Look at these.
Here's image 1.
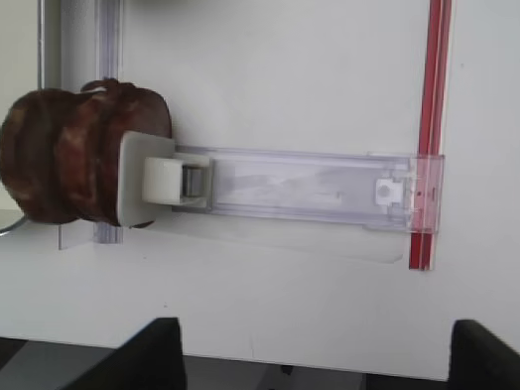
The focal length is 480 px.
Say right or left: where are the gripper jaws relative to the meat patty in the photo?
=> Right.
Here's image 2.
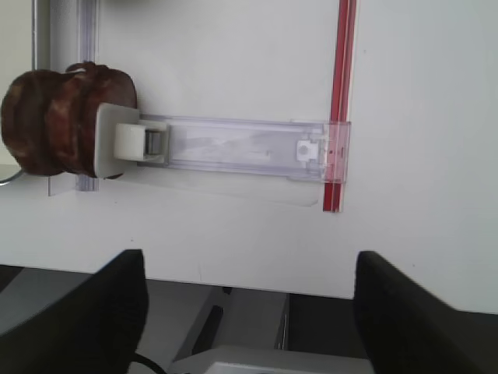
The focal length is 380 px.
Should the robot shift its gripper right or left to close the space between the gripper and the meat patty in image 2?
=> Left.
